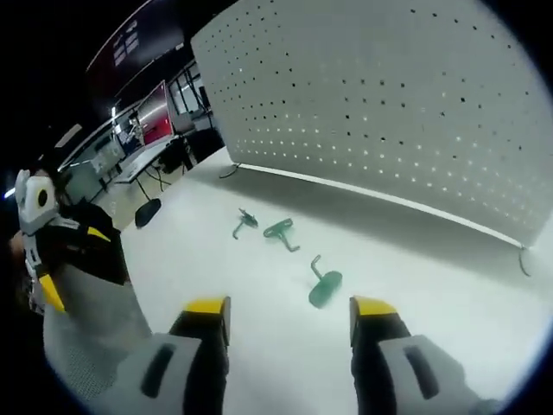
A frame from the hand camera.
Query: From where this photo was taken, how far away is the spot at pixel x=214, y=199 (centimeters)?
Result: Roughly 36.9 cm from the viewpoint.
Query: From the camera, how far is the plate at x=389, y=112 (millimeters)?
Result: Around 175 mm.
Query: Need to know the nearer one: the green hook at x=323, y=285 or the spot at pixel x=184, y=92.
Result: The green hook at x=323, y=285 is closer to the camera.
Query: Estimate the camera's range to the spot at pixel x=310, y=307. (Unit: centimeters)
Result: Somewhere near 17.4 cm.
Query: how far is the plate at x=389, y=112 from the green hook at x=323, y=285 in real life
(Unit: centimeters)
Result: Close to 22.1 cm.
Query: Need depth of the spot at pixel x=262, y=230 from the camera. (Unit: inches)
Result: That's 10.8 in.
